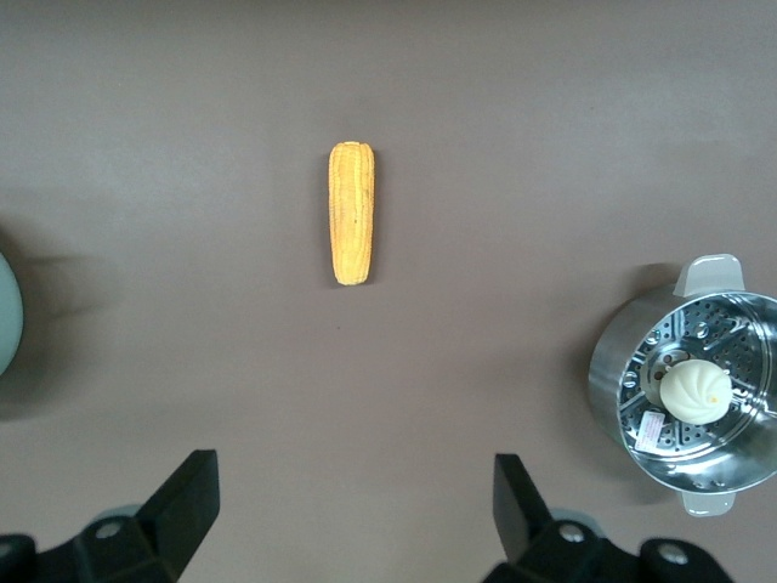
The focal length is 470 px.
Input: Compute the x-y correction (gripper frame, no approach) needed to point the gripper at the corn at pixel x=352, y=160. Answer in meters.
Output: Left 0.027 m, up 0.159 m.
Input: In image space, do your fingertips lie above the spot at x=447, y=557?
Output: Yes.
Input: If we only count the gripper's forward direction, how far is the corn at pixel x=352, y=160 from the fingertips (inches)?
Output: Approximately 13.8 in.
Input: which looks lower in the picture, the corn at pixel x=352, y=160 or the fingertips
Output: The fingertips.
